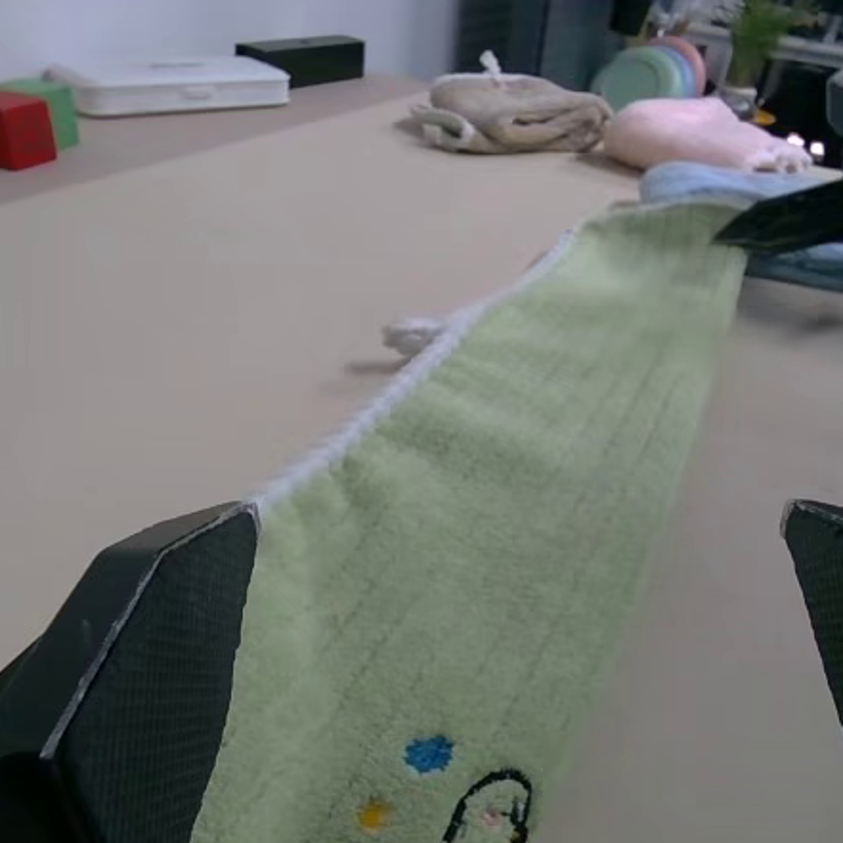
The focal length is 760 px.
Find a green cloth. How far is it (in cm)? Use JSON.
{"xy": [440, 597], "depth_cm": 19.5}
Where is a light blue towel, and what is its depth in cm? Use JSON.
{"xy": [830, 266], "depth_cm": 44.2}
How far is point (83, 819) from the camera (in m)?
0.06
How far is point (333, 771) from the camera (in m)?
0.15
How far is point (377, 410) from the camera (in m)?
0.26
